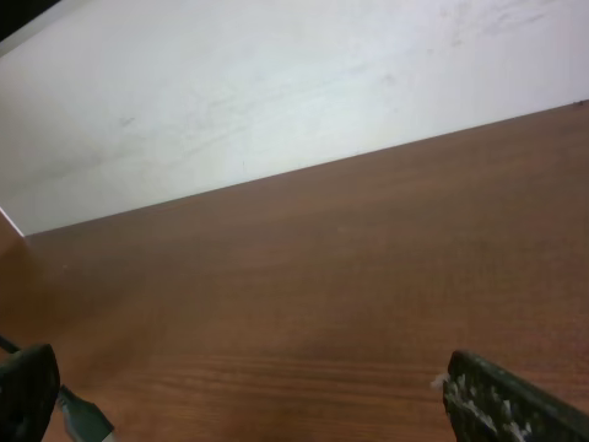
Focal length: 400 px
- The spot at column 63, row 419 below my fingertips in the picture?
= yes
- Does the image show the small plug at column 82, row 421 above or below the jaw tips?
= below
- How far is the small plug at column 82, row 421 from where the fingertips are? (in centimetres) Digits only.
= 20.0
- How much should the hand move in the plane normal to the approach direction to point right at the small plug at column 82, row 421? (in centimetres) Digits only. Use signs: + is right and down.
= -10.6, 14.0
